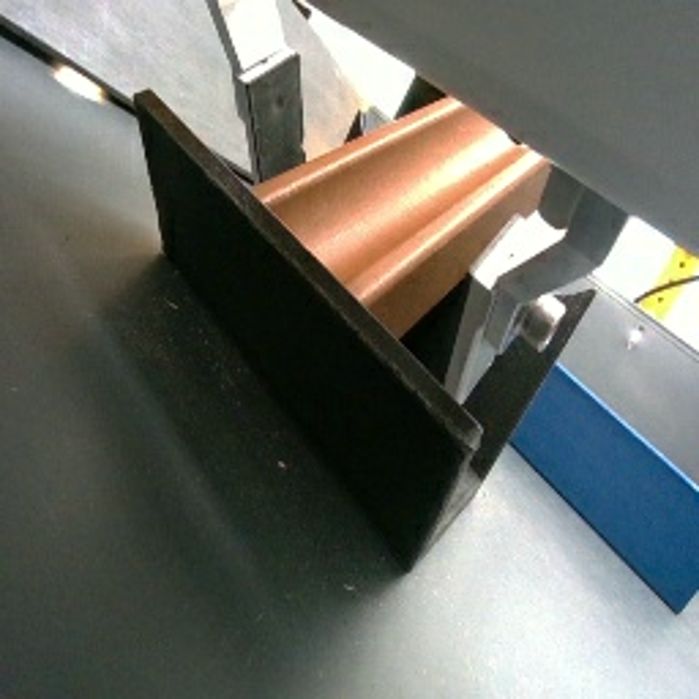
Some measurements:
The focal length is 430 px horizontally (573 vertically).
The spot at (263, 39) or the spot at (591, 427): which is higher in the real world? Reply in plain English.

The spot at (263, 39) is higher.

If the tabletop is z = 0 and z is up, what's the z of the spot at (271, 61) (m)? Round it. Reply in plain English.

Its height is 0.06 metres.

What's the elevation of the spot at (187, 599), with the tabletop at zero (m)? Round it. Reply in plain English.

Its height is 0.00 metres.

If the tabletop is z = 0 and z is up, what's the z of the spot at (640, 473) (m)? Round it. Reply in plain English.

Its height is 0.04 metres.

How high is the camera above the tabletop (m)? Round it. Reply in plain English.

It's 0.05 metres up.

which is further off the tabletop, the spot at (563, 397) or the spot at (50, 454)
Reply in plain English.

It's the spot at (563, 397).

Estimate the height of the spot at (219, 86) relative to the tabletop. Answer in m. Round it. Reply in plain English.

Its height is 0.04 metres.

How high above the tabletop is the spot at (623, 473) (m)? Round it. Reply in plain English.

Its height is 0.03 metres.

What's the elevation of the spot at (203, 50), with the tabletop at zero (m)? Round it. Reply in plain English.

Its height is 0.05 metres.

